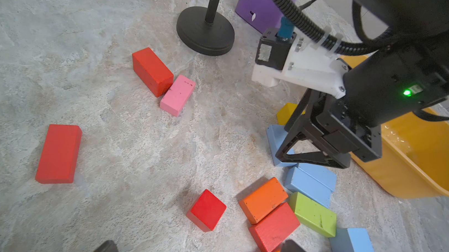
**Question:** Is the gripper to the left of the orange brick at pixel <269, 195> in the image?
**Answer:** Yes.

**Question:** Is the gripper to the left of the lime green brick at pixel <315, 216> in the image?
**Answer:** Yes.

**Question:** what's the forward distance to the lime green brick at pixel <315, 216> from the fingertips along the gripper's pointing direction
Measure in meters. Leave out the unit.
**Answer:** 0.102

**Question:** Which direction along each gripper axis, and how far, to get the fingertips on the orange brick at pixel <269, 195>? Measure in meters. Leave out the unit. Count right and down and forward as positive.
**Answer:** (0.083, 0.072, 0.111)

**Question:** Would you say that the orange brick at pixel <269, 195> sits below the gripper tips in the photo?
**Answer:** No.

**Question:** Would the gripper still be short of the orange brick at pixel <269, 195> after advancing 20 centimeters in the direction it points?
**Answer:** No.

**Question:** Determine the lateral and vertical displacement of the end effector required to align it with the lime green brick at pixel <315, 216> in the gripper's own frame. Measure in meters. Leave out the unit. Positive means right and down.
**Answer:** (0.142, 0.095)

